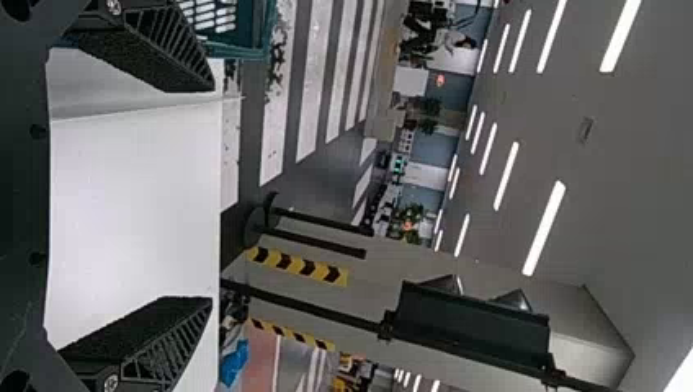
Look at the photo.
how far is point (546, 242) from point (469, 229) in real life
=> About 14.2 feet.
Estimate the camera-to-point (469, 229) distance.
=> About 26.9 feet.
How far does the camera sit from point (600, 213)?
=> About 9.8 feet.
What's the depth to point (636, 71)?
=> About 9.7 feet.
